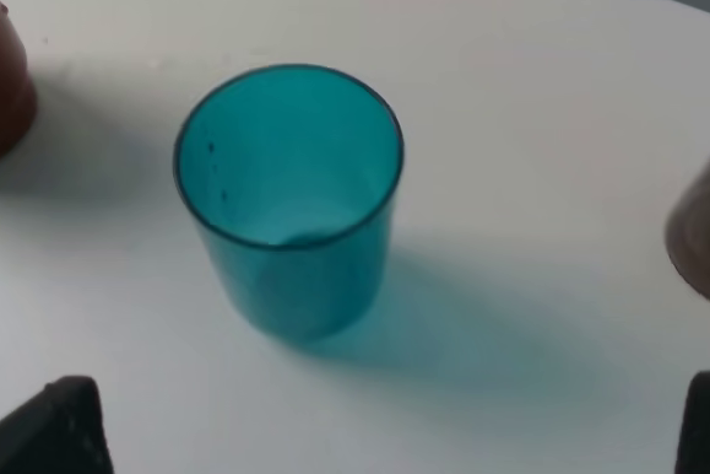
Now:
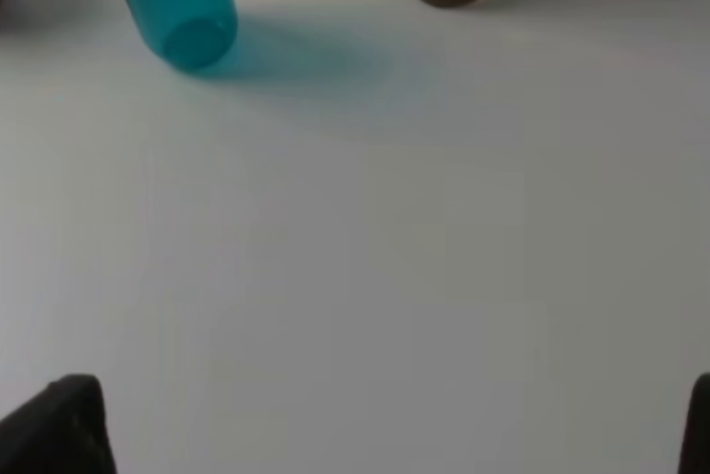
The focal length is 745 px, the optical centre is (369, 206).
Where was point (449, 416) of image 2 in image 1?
out of view
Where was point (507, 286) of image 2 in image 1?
out of view
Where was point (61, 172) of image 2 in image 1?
out of view
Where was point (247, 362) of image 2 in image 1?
out of view
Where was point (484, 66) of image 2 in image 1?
out of view
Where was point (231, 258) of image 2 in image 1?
out of view
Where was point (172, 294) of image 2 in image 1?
out of view
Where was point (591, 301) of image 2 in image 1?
out of view
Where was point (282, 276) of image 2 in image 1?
out of view
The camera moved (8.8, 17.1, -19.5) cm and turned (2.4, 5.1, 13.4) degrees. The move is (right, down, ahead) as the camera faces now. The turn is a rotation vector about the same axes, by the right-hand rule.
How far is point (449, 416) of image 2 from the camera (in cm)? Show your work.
Same point in image 1: out of view, so can't triangulate
Depth by eye ≈ 31.3 cm
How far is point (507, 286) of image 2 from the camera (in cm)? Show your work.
Same point in image 1: out of view, so can't triangulate
Depth by eye ≈ 34.4 cm
